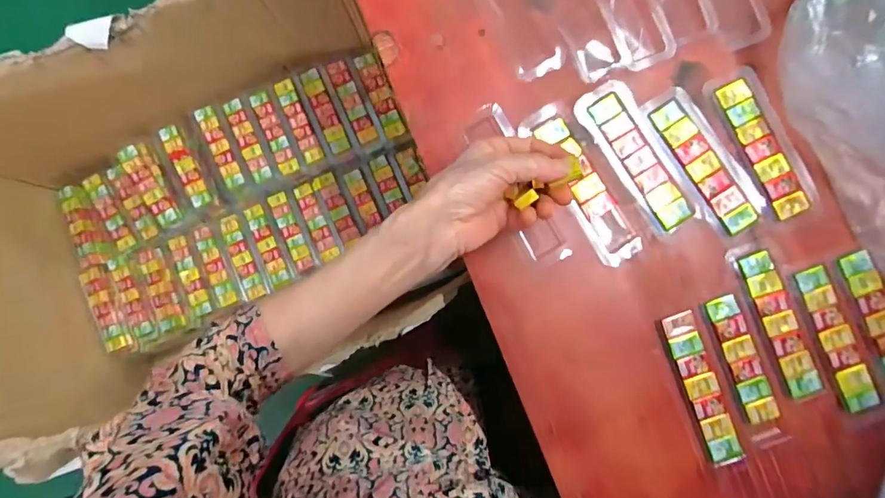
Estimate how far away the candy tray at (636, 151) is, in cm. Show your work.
Edge pixels: (595, 90), (672, 230)
Physical span ≈ 13.2 cm
Apparent span = √((672 − 595)² + (230 − 90)²) = 160 px
Focal length ≈ 470 px
Distance from the camera = focal length × physical span / apparent span = 470 × 13.2 / 160 = 38.8 cm
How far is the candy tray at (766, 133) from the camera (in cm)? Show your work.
Edge pixels: (727, 80), (799, 214)
Physical span ≈ 12.3 cm
Apparent span = √((799 − 727)² + (214 − 80)²) = 152 px
Distance from the camera = focal length × physical span / apparent span = 470 × 12.3 / 152 = 38.0 cm
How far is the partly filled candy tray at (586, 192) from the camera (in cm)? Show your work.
Edge pixels: (533, 113), (627, 259)
Physical span ≈ 14.2 cm
Apparent span = √((627 − 533)² + (259 − 113)²) = 174 px
Distance from the camera = focal length × physical span / apparent span = 470 × 14.2 / 174 = 38.4 cm
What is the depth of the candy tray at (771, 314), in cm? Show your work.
Edge pixels: (749, 252), (810, 396)
Physical span ≈ 12.7 cm
Apparent span = √((810 − 749)² + (396 − 252)²) = 156 px
Distance from the camera = focal length × physical span / apparent span = 470 × 12.7 / 156 = 38.3 cm
